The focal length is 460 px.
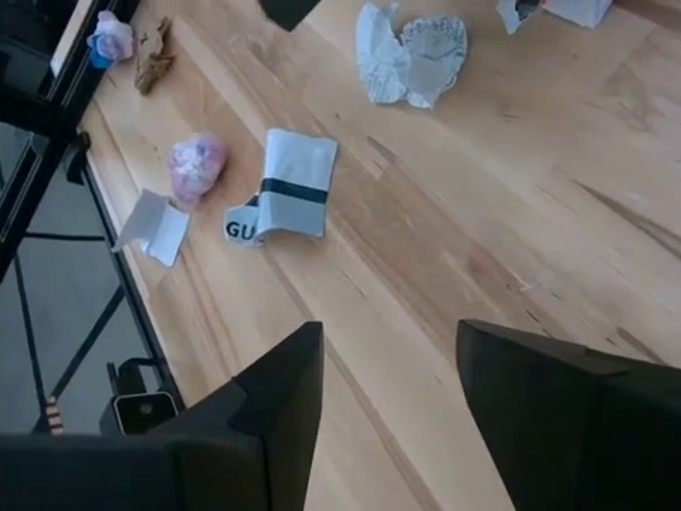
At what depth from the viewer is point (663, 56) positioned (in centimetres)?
19.1

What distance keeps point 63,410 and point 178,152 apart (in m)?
2.318

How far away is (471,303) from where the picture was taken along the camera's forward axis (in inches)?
8.90

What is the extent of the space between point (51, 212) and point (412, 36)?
0.540m

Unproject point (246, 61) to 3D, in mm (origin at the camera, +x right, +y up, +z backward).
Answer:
(-77, 159, -378)

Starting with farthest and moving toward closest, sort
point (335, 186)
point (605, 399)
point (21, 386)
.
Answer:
point (21, 386)
point (335, 186)
point (605, 399)

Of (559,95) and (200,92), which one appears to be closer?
(559,95)

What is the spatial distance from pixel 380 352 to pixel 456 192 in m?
0.096

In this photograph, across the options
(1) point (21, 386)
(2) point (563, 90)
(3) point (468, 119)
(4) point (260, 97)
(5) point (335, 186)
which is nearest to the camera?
(2) point (563, 90)

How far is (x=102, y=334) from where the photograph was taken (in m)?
2.042

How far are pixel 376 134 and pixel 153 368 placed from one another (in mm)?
265

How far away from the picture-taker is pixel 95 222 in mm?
507

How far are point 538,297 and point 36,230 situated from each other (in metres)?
0.655

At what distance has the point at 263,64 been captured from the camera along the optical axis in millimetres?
364

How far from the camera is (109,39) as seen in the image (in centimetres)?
49.4

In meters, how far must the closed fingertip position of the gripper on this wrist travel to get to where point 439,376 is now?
0.134

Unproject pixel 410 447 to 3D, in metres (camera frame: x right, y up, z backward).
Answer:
(0.036, -0.099, -0.234)

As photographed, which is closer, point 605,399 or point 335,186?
point 605,399

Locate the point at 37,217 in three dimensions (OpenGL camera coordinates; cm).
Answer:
(-41.1, 5.1, -62.5)

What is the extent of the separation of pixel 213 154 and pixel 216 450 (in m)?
0.339

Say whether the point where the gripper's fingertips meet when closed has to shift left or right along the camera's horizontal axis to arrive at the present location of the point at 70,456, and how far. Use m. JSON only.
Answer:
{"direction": "left", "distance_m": 0.033}

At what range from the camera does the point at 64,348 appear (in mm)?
2270

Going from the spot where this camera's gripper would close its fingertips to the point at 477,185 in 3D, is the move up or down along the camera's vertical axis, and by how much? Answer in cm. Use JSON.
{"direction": "up", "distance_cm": 5.5}

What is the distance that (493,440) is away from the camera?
0.288ft

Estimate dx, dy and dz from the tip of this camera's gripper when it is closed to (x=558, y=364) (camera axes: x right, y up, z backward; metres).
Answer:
(0.022, 0.002, 0.037)

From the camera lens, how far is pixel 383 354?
9.96 inches
